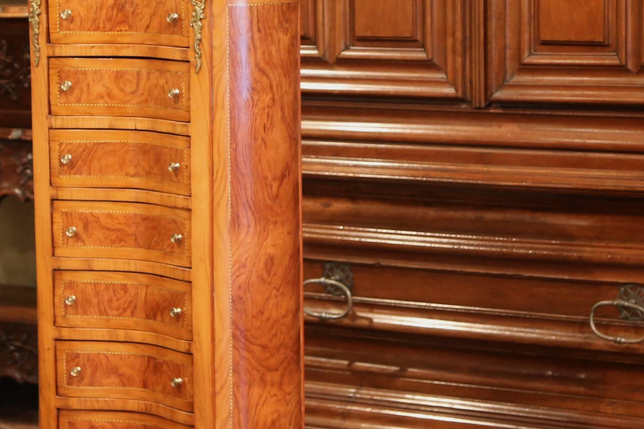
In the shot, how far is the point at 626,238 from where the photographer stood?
373 centimetres

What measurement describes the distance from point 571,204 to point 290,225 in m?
0.81

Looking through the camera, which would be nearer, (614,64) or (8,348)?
(614,64)

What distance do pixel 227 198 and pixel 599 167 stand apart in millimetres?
973

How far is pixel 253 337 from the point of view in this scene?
317 cm

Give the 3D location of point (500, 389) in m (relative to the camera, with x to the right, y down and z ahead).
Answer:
(0.39, 0.39, 3.89)

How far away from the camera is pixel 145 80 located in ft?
10.4

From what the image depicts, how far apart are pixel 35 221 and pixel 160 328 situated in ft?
2.35

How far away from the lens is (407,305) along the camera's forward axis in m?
3.99

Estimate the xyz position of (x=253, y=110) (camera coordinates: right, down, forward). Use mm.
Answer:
(-124, -188, 3124)

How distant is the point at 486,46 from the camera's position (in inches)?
151

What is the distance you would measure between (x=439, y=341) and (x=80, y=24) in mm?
1219

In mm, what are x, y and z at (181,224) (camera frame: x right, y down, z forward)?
(-255, 17, 3154)

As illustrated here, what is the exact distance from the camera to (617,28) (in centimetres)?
369

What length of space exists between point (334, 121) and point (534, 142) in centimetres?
49

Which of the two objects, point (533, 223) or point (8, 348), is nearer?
point (533, 223)

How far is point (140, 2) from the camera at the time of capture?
124 inches

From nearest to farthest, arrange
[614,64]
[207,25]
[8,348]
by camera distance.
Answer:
1. [207,25]
2. [614,64]
3. [8,348]

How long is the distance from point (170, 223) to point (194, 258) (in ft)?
0.31

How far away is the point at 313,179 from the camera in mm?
4036

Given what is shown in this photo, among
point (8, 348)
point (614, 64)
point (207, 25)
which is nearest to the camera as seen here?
point (207, 25)

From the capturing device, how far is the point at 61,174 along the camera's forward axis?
3264 mm

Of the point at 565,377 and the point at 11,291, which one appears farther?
the point at 11,291
